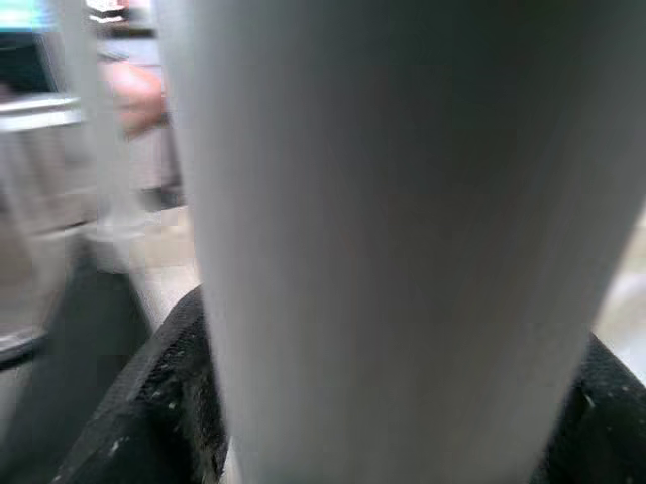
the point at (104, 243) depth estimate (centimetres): 38.8
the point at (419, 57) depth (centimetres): 4.1
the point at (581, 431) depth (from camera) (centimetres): 6.2
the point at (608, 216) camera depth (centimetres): 5.1
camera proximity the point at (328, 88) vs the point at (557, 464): point at (328, 88)
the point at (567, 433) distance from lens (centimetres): 6.4
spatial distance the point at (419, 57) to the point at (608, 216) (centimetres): 3.2
